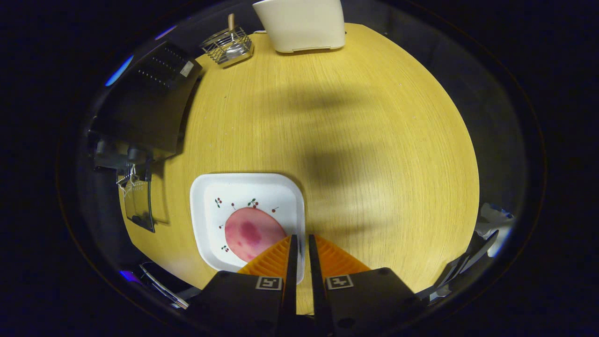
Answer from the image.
**How far does the white square plate at (243, 192) lie from the point of view of this shot, in centimetres?**
about 17.0 centimetres

**Distance of the round pink food slice at (250, 232) from the lens, in centimetres?**
about 16.1 centimetres

**Guess how far the point at (198, 219) is from the lens. Use centimetres.**
about 17.1 centimetres

**Is the point at (429, 132) further away from the camera than the point at (293, 251)? (yes/no)**
yes

**I want to know how far the point at (393, 188) is from the camera. Use centimetres.**
about 14.7 centimetres

